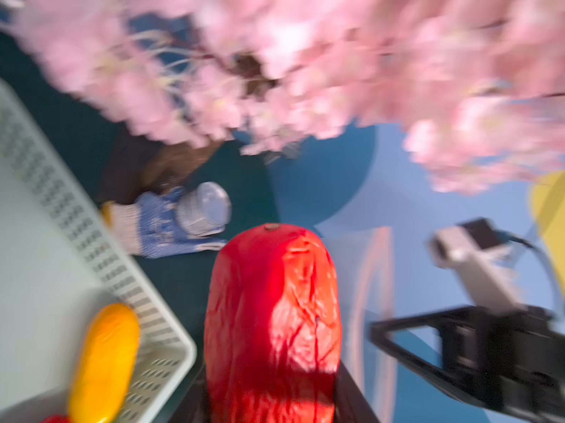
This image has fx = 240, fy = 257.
**Question:** How far does the spot at (141, 400) lie from the point of view of this shot? Use mm. Just the number.
**Answer:** 229

**Question:** I want to know how far the spot at (413, 207) is from the camera. Use mm. Just the number.
**Answer:** 555

**Question:** How far from the camera would you say the spot at (484, 176) is? Use mm. Just the number.
**Answer:** 189

